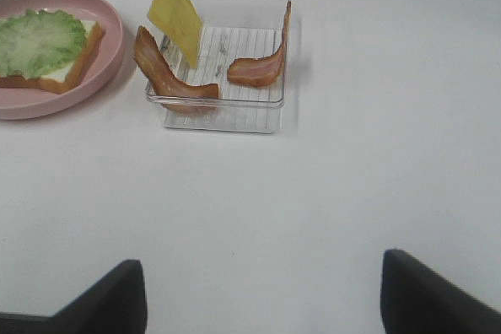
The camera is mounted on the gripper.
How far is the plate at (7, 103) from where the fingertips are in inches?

17.1 inches.

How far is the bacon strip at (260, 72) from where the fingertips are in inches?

14.5 inches.

